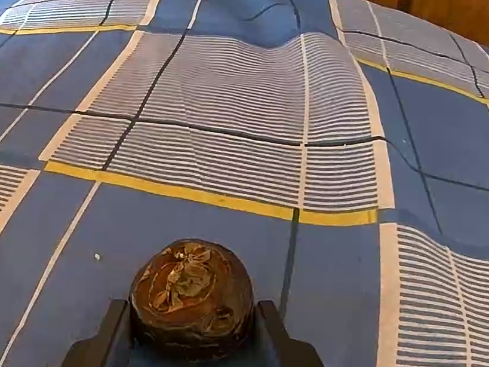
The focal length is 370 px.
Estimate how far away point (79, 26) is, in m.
0.28
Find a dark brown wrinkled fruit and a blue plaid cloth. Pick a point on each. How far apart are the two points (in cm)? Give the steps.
Dark brown wrinkled fruit: at (191, 302), depth ≈ 11.0 cm
Blue plaid cloth: at (259, 129), depth ≈ 19.4 cm
Difference across the image ≈ 8.1 cm
Depth difference = 19.4 - 11.0 = 8.4 cm
Distance = √(difference across the image² + depth difference²) = √(8.1² + 8.4²) = 11.7 cm
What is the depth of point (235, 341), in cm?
10.9
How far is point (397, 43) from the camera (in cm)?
25.5
